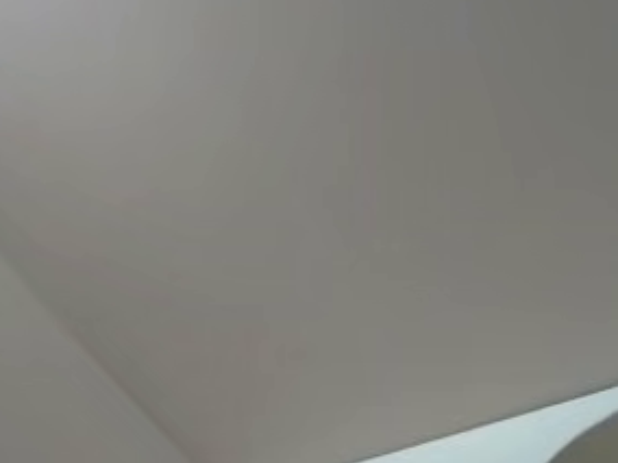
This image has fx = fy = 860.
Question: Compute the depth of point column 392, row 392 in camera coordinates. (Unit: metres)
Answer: That's 0.795 m.

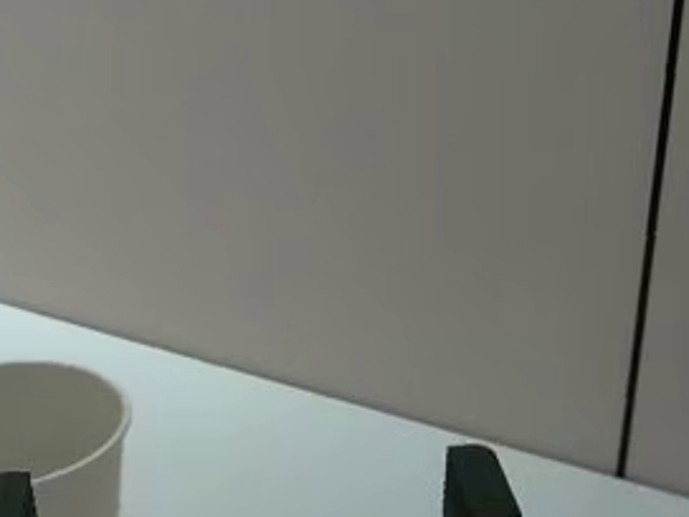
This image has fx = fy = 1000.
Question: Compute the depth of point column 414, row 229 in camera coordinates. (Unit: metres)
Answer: That's 0.528 m.

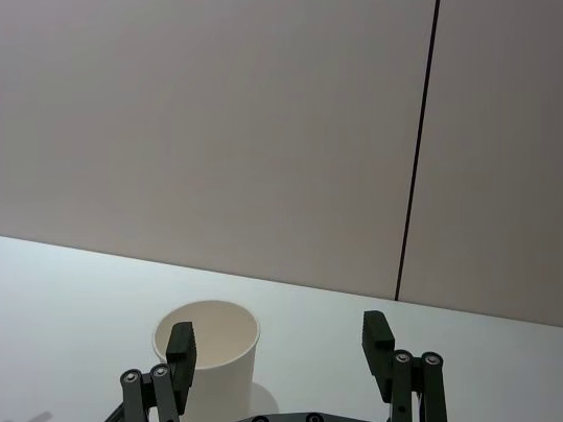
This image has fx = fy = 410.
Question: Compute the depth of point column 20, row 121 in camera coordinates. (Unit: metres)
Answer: That's 0.640 m.

